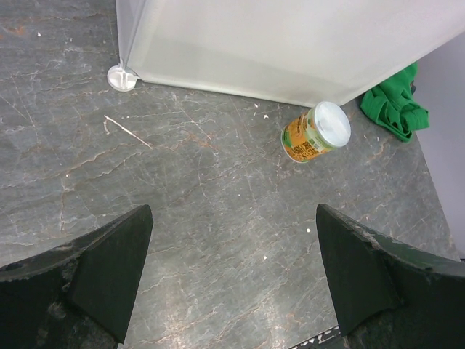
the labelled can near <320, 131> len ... 0.111 m.
